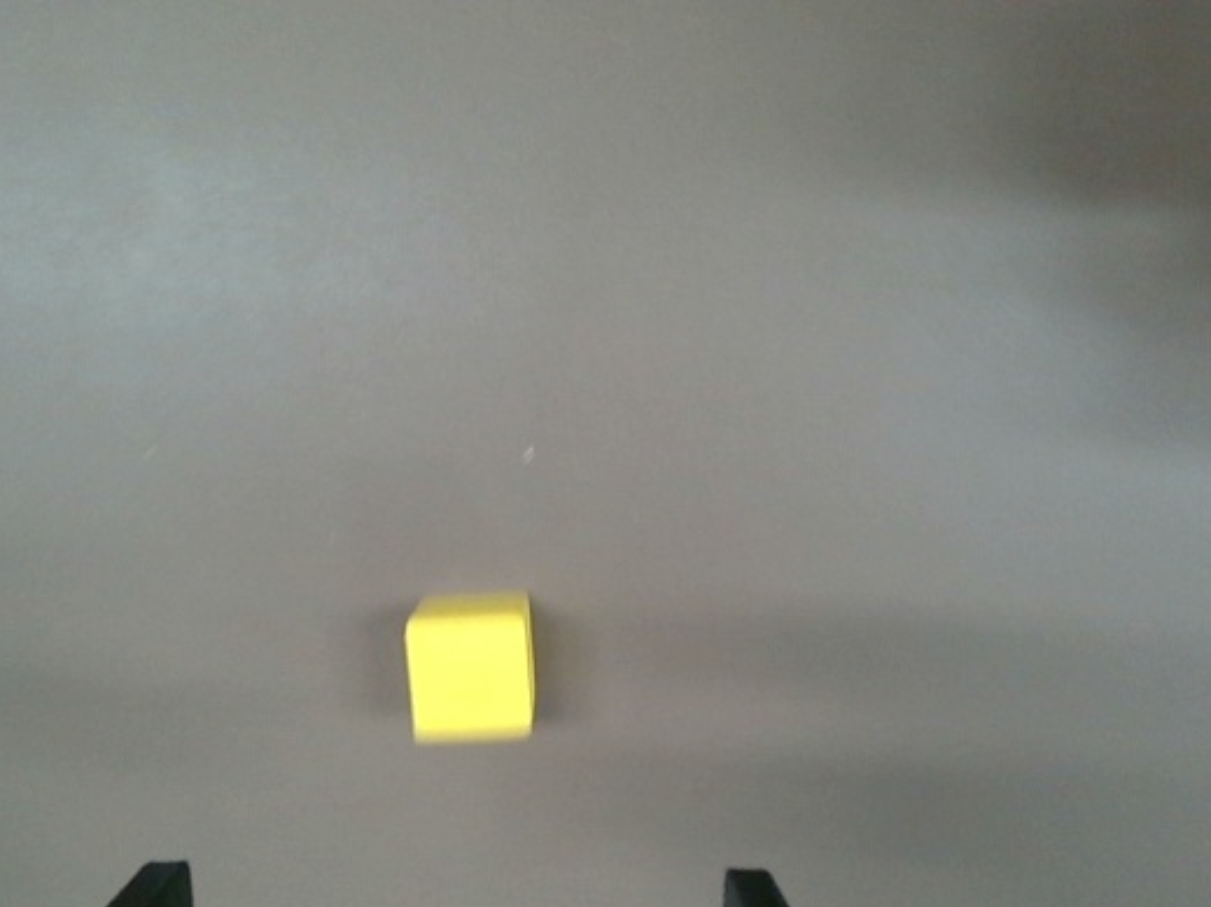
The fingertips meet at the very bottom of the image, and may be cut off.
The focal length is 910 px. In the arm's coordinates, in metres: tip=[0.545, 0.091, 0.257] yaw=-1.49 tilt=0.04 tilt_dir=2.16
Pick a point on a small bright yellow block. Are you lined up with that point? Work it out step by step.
Small bright yellow block: at (470, 670)
Going straight down, the gripper lands at: (514, 641)
Offset right in the picture ~ -0.019 m
Offset up in the picture ~ -0.012 m
Picture right, in the arm's axes = (cos(yaw), sin(yaw)) = (cos(-1.49), sin(-1.49)) = (0.081, -0.997)
Picture up, in the arm's axes = (-sin(yaw), cos(yaw)) = (0.997, 0.081)
Move = offset right * picture right + offset up * picture up = -0.019 * (0.081, -0.997) + (-0.012) * (0.997, 0.081) = (-0.014, 0.018) m
New position = tip + move = (0.545, 0.091) + (-0.014, 0.018) = (0.531, 0.109) m
Distance to move = sqrt((-0.014)**2 + 0.018**2) = 0.023 m
Lined up (within 0.02 m)? 0.023 >= 0.02, so no
